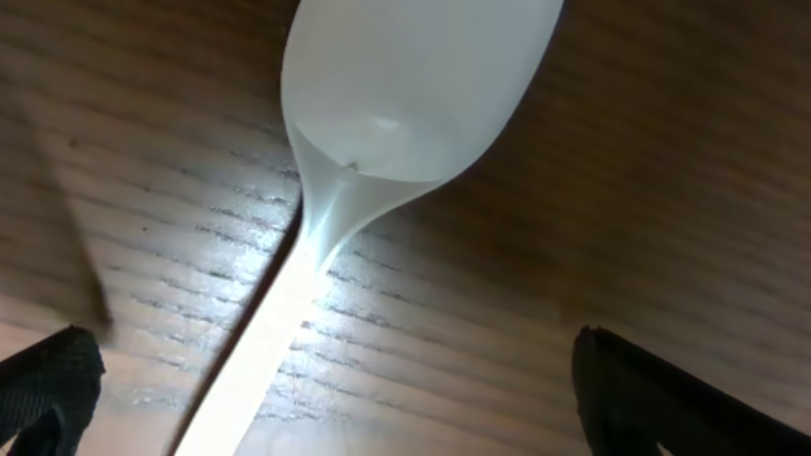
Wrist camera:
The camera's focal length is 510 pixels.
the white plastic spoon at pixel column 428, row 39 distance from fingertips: 60 mm
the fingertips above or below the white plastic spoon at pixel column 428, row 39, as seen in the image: below
